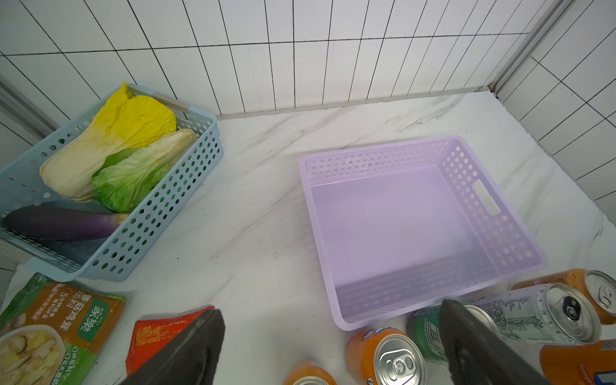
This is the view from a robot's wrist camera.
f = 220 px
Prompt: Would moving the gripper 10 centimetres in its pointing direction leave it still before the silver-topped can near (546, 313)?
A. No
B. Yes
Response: A.

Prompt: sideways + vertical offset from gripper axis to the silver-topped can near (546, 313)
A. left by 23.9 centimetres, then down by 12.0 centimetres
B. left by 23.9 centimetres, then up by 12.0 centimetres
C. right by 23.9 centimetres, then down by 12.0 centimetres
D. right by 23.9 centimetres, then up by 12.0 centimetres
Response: C.

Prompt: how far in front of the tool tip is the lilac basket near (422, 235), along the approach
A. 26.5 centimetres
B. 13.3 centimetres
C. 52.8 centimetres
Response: A.

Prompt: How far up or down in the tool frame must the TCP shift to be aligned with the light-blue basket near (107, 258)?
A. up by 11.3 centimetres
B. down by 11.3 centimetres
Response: B.

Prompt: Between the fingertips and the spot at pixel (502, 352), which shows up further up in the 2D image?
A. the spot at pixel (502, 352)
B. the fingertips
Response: B.

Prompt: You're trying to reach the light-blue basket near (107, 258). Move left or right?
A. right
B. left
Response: B.

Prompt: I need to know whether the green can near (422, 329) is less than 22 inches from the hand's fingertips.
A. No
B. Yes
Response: B.

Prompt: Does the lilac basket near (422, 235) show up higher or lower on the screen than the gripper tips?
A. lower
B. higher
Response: B.

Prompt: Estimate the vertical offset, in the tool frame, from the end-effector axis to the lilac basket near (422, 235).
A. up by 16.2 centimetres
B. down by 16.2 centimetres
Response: B.

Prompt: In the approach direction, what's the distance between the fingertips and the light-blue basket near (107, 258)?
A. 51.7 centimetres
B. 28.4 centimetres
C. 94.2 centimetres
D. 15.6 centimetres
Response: D.

